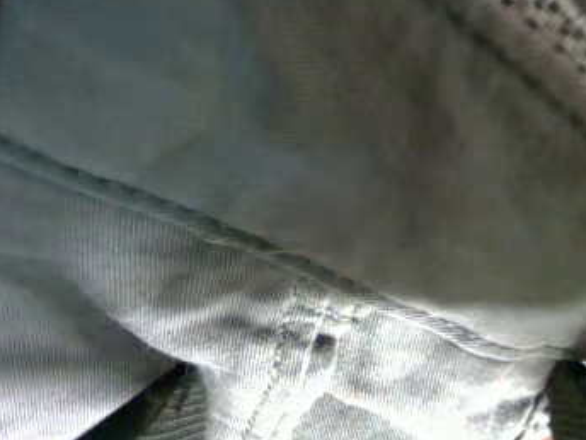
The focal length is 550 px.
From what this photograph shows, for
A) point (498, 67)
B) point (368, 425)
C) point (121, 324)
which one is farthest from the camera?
point (368, 425)

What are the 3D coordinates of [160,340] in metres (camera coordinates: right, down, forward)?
(-0.017, 0.015, 0.075)

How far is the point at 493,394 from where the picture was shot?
91mm

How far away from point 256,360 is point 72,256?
2.8cm

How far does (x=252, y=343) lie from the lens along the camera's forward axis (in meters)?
0.076

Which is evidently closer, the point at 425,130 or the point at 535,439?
the point at 425,130

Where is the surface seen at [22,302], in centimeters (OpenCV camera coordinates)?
(-3.3, 1.0, 7.4)

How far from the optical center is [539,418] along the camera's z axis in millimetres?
99

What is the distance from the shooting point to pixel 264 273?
2.71 inches

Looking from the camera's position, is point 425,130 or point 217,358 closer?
point 425,130

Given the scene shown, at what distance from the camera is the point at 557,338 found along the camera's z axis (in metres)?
0.079

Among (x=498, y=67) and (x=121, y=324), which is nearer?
(x=498, y=67)

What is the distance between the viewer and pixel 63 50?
5.1 centimetres

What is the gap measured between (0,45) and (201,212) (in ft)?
0.079

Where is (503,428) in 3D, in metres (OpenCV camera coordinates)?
(0.039, 0.039, 0.099)

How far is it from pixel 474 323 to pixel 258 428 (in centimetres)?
3.9

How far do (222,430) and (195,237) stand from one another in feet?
0.133

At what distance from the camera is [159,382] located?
0.088 metres

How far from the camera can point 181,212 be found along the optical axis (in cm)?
6.3

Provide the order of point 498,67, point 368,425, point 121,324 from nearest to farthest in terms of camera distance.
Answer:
point 498,67, point 121,324, point 368,425

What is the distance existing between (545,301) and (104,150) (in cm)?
5.7

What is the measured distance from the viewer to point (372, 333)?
7.7cm

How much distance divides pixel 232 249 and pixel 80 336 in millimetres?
28
